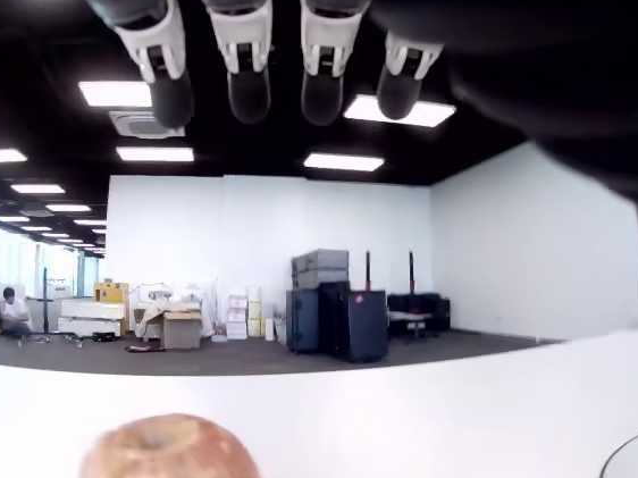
1. Which sits in front relative to the camera, the apple @ (169, 470) or the spot at pixel (333, 294)?
apple @ (169, 470)
2. Is the spot at pixel (262, 315) nearer to the point the photo was taken from than the spot at pixel (350, 305)? (yes/no)
No
3. What is the direct line distance between the apple @ (169, 470) and the spot at pixel (275, 420), in feet? Number only.
1.0
4. Which is at less depth: the spot at pixel (145, 329) or the spot at pixel (275, 420)?
spot at pixel (275, 420)
5. camera to the spot at pixel (270, 385) distance pls
Measure in feet. Number only.
1.9
